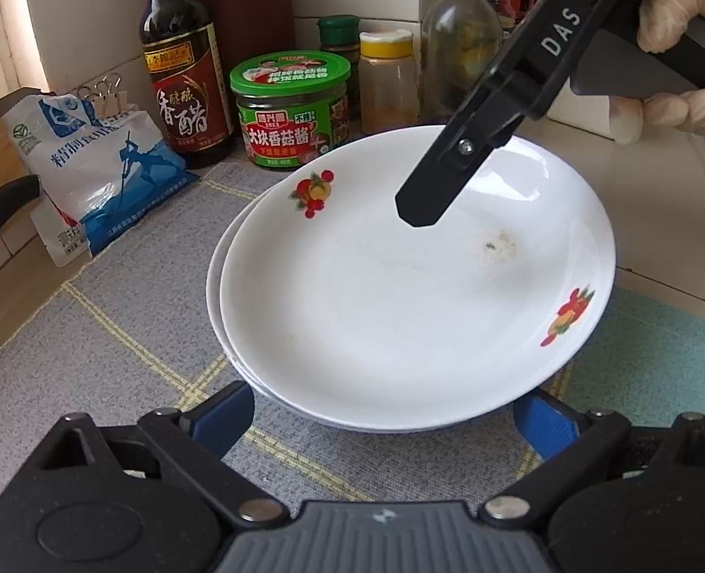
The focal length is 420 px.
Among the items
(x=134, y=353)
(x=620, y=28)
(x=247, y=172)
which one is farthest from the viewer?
(x=247, y=172)

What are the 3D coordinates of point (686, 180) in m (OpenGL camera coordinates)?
(0.338, 0.109, -0.319)

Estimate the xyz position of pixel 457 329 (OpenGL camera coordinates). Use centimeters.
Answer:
(4.3, -1.8, -16.9)

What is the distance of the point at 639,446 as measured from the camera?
0.075 m

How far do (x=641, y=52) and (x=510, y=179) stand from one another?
3.79 inches

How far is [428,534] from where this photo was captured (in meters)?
0.052

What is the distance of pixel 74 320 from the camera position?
24.2 cm

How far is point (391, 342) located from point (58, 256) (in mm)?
296

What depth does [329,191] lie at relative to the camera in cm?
22.4

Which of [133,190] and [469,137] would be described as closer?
[469,137]

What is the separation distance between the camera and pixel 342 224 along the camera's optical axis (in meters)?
0.218

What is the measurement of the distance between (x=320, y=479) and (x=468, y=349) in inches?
3.28

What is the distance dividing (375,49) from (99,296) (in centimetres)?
29.8

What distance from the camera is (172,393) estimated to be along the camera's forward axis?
0.660ft

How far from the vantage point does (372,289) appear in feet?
0.626

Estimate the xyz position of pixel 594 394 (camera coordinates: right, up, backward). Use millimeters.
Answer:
(119, -54, -179)

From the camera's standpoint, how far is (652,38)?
118 millimetres

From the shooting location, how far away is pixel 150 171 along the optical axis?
12.05 inches

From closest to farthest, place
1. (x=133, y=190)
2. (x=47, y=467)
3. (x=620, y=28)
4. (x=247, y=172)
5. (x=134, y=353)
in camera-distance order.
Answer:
(x=47, y=467)
(x=620, y=28)
(x=134, y=353)
(x=133, y=190)
(x=247, y=172)

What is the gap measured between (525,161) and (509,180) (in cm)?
1.3

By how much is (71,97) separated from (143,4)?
0.149m

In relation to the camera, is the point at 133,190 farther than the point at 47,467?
Yes

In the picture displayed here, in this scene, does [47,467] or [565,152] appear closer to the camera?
[47,467]
